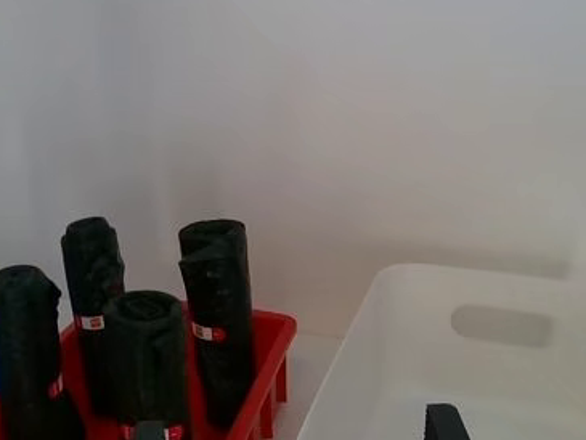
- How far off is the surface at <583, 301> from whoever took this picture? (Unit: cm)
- 46.3 cm or so.
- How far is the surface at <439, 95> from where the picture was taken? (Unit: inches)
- It's about 20.2 in away.
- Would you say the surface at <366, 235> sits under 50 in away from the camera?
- Yes.
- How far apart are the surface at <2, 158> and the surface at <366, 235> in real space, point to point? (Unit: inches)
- Close to 15.0 in.
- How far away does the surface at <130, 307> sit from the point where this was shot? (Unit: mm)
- 344 mm, roughly.
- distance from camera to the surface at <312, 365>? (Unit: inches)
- The surface at <312, 365> sits about 22.7 in away.
